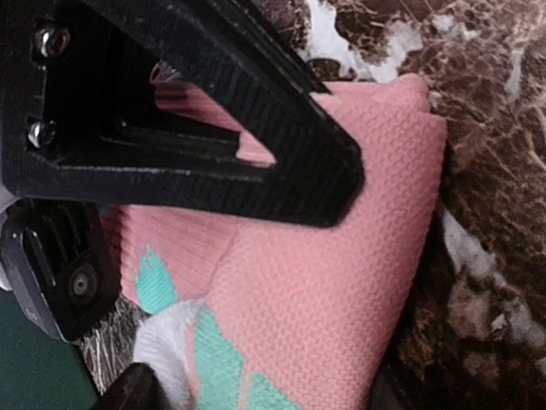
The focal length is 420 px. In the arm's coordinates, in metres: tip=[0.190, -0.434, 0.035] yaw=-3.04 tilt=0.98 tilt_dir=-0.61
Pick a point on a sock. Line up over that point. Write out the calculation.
Sock: at (265, 340)
Spot straight below the gripper: (262, 380)
Offset right in the picture: about 0.013 m
Offset up in the picture: about 0.016 m
Picture right, in the arm's axes = (cos(yaw), sin(yaw)) = (cos(-3.04), sin(-3.04)) = (-0.995, -0.101)
Picture up, in the arm's axes = (-sin(yaw), cos(yaw)) = (0.101, -0.995)
Move = offset right * picture right + offset up * picture up = 0.013 * (-0.995, -0.101) + 0.016 * (0.101, -0.995) = (-0.011, -0.017) m
New position = tip + move = (0.190, -0.434) + (-0.011, -0.017) = (0.179, -0.451) m
Distance to move = sqrt((-0.011)^2 + (-0.017)^2) = 0.02025 m
Lined up before the move (within 0.02 m)? 0.02025 >= 0.02, so no
